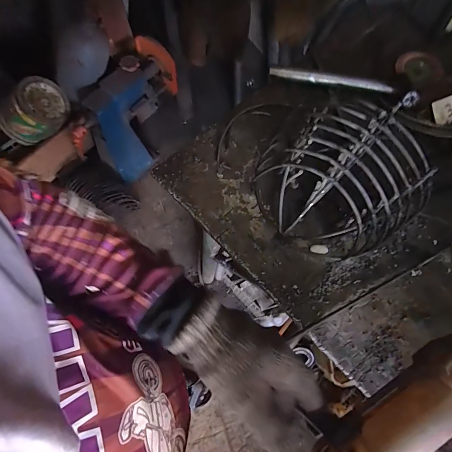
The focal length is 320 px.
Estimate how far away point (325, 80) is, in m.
0.520
